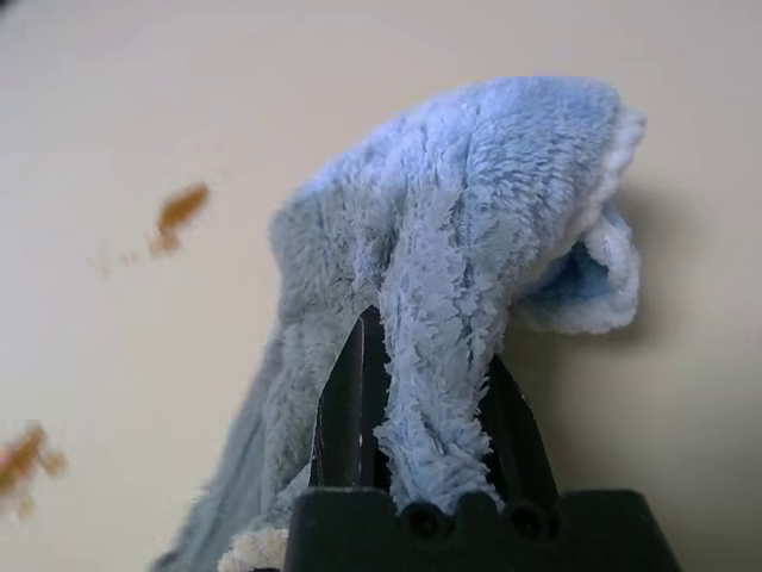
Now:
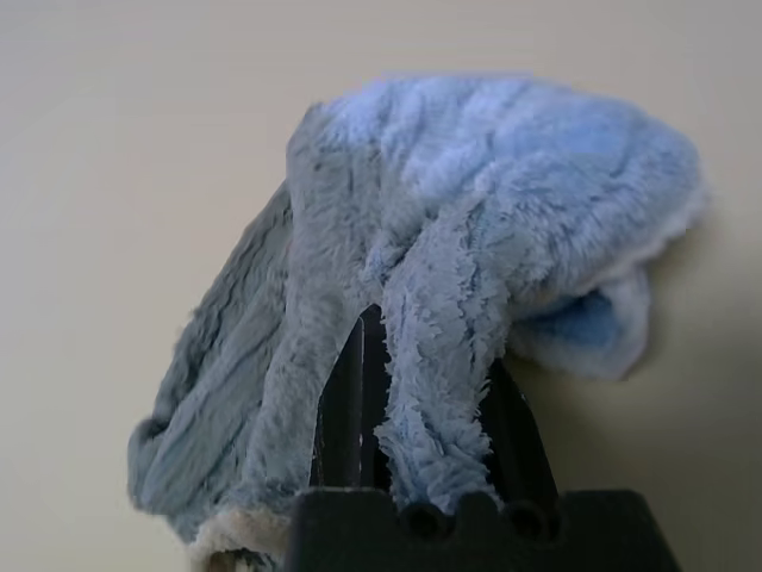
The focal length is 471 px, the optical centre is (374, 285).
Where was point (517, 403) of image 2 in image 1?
on the gripper
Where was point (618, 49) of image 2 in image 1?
out of view
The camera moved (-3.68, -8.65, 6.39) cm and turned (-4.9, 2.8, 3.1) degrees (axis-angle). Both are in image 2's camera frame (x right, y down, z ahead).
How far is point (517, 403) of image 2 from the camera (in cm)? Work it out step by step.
Match in image 1: it moves with the camera, so can't triangulate
Depth ≈ 9.1 cm
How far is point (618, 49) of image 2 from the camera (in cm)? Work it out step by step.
Match in image 1: out of view, so can't triangulate
Depth ≈ 16.3 cm
